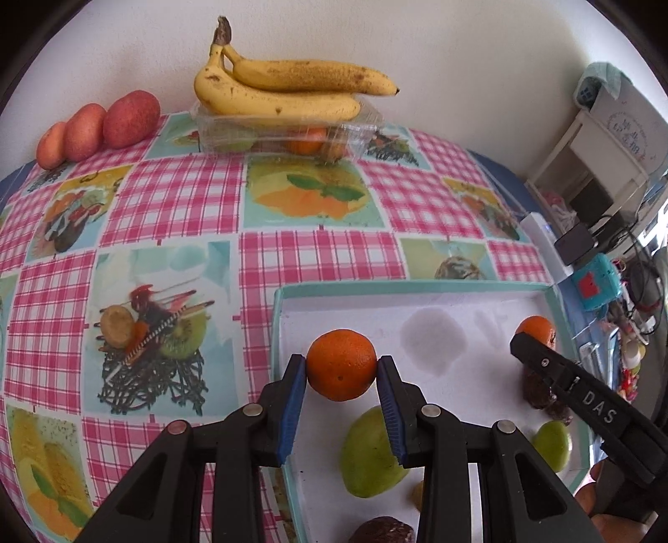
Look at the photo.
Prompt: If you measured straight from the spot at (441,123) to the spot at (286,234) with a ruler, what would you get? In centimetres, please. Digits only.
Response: 38.4

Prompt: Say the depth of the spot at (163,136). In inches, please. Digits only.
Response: 8.4

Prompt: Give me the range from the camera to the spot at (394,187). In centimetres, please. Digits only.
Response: 24.5

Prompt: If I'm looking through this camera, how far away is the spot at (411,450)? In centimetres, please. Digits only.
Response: 6.2

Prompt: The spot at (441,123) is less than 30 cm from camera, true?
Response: No.

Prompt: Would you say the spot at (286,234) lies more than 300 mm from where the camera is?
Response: No.

